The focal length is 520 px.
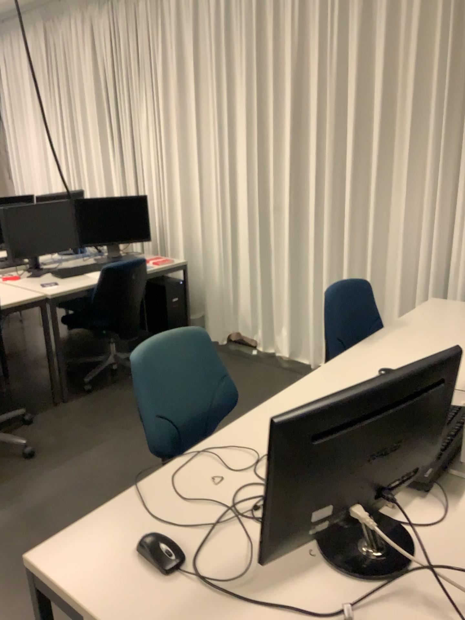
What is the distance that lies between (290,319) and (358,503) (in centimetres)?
281

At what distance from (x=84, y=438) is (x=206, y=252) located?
5.99 feet

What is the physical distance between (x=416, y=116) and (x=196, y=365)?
78.7 inches

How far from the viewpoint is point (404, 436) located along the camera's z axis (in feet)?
3.41

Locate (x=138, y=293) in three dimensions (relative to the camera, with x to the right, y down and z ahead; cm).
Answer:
(-63, -7, 351)

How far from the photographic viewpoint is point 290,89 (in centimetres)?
334

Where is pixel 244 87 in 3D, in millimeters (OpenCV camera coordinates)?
(90, -1476, 3551)

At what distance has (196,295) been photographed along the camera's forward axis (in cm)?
436

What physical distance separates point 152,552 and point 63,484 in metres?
1.65

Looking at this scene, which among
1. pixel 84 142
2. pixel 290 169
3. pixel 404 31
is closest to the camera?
pixel 404 31

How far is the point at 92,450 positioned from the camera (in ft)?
9.14

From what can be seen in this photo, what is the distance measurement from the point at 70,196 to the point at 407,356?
2897 millimetres

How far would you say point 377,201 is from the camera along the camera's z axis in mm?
3133

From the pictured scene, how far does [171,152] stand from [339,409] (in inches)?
142

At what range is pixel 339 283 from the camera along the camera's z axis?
2332mm

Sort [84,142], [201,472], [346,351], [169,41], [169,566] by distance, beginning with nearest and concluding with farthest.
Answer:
1. [169,566]
2. [201,472]
3. [346,351]
4. [169,41]
5. [84,142]

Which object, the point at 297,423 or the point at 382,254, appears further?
the point at 382,254

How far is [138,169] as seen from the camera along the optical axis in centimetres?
441

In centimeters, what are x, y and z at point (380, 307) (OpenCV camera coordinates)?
(95, 3, 331)

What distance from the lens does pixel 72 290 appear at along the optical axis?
331 cm

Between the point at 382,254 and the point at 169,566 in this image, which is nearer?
the point at 169,566

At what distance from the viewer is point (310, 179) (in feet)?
11.1

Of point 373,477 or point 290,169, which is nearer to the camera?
point 373,477
